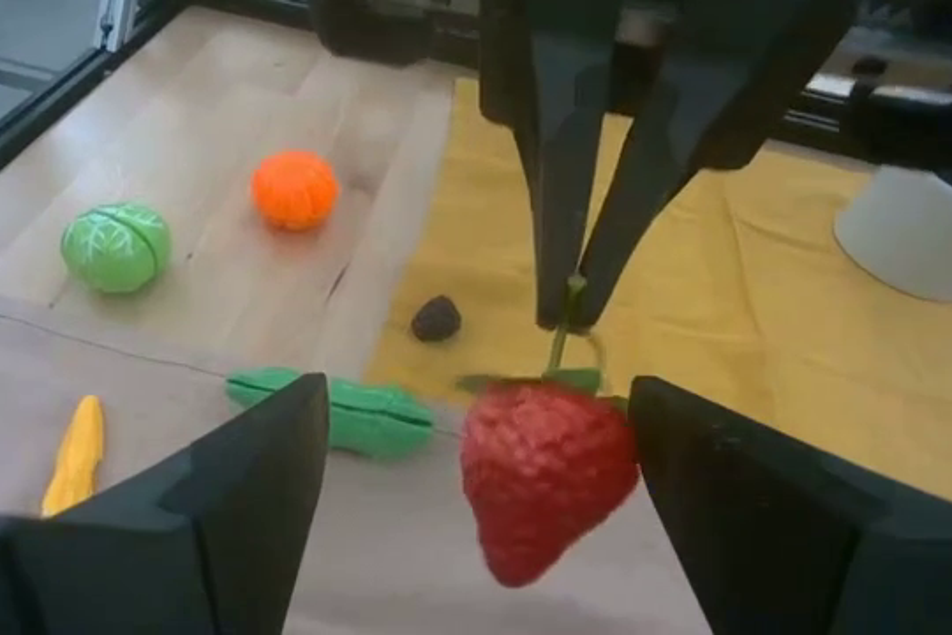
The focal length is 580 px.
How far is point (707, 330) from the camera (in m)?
0.353
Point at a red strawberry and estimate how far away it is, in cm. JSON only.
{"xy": [550, 468], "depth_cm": 9.0}
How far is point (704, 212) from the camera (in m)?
0.431
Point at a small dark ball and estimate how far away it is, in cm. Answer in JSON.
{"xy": [438, 320], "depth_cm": 31.4}
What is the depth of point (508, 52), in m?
0.138
